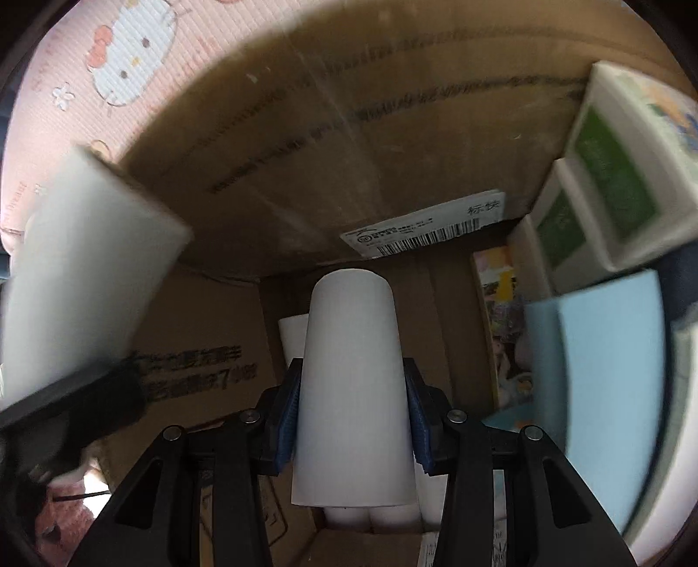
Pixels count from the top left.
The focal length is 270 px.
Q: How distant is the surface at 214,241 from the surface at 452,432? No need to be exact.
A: The surface at 214,241 lies at a distance from the surface at 452,432 of about 17 centimetres.
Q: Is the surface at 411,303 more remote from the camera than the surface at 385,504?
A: Yes.
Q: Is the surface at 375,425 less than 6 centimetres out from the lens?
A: No.
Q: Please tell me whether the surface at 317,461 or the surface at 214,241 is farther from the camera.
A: Of the surface at 317,461 and the surface at 214,241, the one sitting further away is the surface at 214,241.
